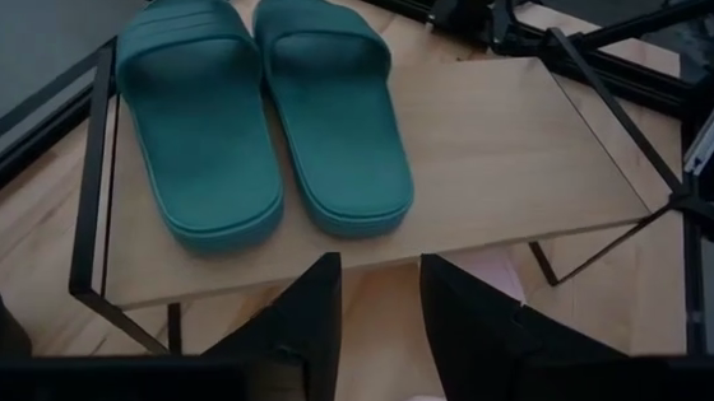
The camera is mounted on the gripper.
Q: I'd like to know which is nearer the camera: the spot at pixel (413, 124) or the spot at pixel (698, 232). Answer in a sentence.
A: Of the spot at pixel (413, 124) and the spot at pixel (698, 232), the camera is closer to the spot at pixel (413, 124).
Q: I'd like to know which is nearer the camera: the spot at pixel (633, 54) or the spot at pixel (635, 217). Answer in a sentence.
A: Of the spot at pixel (633, 54) and the spot at pixel (635, 217), the camera is closer to the spot at pixel (635, 217).
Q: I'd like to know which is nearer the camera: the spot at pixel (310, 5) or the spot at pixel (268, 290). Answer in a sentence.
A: Of the spot at pixel (310, 5) and the spot at pixel (268, 290), the camera is closer to the spot at pixel (310, 5).
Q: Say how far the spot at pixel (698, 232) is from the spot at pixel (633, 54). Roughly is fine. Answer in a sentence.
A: Measured in 3D, the distance from the spot at pixel (698, 232) to the spot at pixel (633, 54) is 13 inches.
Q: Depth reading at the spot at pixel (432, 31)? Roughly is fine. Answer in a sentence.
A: The picture puts the spot at pixel (432, 31) at a depth of 27 inches.
